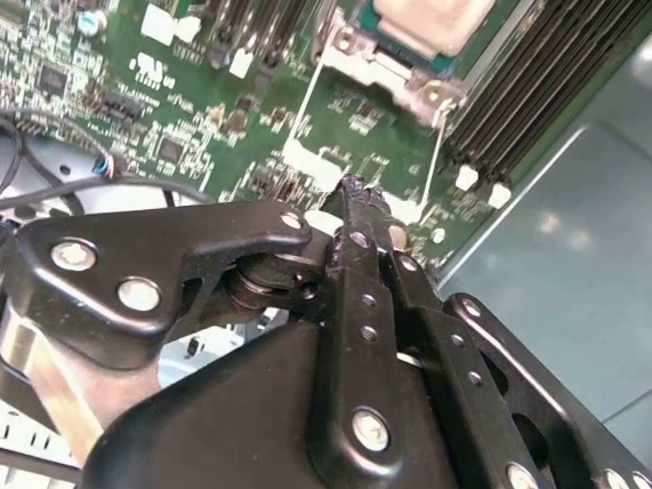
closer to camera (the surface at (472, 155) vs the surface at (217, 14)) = the surface at (217, 14)
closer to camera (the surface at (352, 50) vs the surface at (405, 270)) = the surface at (405, 270)
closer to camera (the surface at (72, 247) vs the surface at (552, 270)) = the surface at (72, 247)
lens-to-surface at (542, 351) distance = 0.181 metres
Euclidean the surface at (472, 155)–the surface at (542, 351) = 0.095 metres
